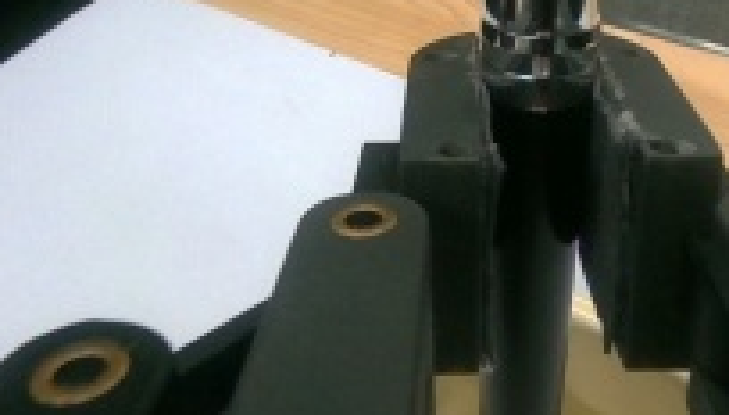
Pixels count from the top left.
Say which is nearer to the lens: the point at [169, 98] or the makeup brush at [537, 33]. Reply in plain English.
The makeup brush at [537, 33] is closest.
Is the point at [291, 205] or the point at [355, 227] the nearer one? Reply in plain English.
The point at [355, 227] is closer.
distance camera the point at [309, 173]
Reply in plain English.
0.380 m from the camera.
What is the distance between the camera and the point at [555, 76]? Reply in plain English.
I'd estimate 0.091 m.
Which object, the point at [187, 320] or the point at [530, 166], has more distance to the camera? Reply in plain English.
Looks like the point at [187, 320].
